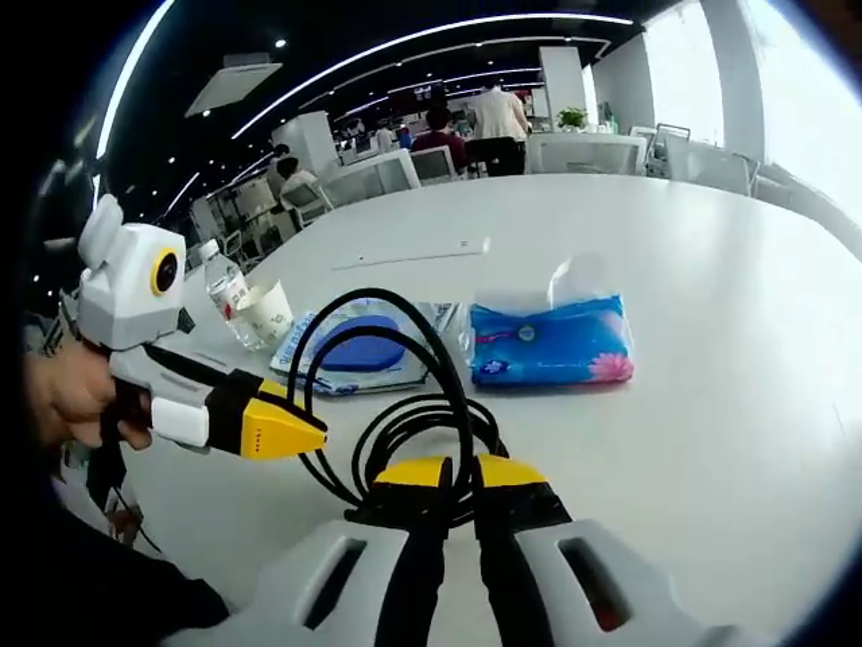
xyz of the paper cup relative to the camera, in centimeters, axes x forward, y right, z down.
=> (30.4, -24.0, -2.6)
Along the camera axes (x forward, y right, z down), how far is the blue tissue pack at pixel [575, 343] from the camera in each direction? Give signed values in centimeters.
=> (21.9, 9.9, 1.1)
